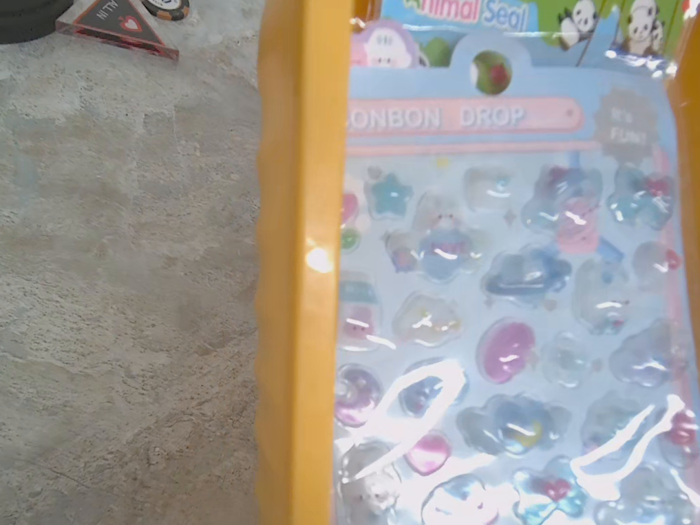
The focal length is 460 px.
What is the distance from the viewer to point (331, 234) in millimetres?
67

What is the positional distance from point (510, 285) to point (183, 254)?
0.166 metres

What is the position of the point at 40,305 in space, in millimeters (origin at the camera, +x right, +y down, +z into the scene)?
(-135, 18, 190)

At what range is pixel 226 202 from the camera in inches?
10.45

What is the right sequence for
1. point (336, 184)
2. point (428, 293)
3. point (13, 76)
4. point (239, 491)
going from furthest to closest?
1. point (13, 76)
2. point (239, 491)
3. point (428, 293)
4. point (336, 184)

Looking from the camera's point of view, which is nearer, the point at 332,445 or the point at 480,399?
the point at 332,445

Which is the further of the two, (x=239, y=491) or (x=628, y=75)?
(x=239, y=491)

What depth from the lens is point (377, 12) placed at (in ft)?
0.399

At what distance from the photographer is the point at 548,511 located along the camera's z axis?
133mm

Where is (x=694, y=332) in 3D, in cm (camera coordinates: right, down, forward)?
(11.0, 2.2, 15.7)

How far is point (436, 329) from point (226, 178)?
186 mm

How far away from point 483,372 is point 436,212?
1.76 inches

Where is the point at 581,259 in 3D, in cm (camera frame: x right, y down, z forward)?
(6.9, 0.0, 14.7)

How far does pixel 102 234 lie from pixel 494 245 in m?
0.183

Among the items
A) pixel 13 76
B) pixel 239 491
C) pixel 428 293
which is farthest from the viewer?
pixel 13 76

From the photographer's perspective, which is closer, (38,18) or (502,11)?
(502,11)

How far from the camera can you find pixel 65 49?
0.876 ft

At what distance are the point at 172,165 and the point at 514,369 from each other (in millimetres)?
209

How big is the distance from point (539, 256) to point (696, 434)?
74 millimetres

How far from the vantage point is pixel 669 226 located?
16.0 centimetres

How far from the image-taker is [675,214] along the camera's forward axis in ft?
0.528

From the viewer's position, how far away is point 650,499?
0.136m

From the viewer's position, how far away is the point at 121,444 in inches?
6.96
